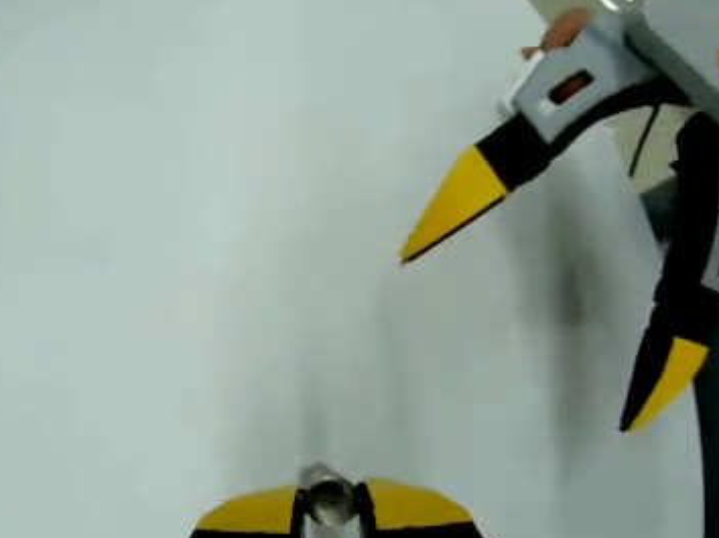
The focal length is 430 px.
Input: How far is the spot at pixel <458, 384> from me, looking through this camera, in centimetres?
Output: Approximately 22.1 cm
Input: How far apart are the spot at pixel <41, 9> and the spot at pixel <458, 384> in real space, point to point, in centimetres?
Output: Approximately 53.1 cm
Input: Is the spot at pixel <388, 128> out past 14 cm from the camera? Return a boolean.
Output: True
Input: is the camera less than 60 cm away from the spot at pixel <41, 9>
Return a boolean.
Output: True
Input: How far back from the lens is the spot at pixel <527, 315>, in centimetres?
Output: Approximately 24.3 cm
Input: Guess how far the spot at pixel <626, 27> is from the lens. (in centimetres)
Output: Approximately 11.7 cm
